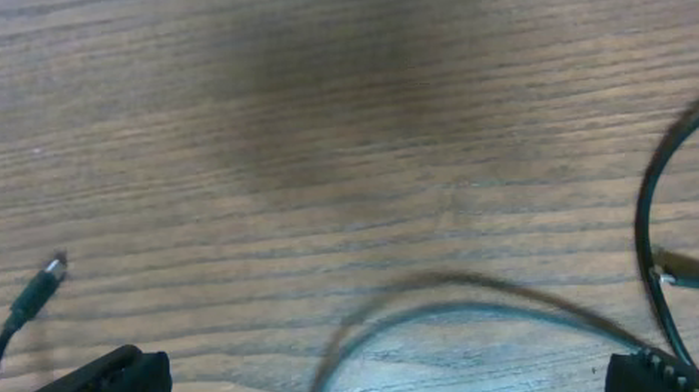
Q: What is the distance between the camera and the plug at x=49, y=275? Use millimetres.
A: It's 237 mm away.
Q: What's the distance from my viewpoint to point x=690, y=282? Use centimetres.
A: Looks like 20.1 cm.
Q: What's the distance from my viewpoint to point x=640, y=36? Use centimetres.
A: Somewhere near 21.2 cm.
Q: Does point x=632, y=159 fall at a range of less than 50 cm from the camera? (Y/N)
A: Y
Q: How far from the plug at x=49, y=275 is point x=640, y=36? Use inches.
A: About 11.7 in.
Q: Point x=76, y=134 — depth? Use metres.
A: Around 0.242 m.
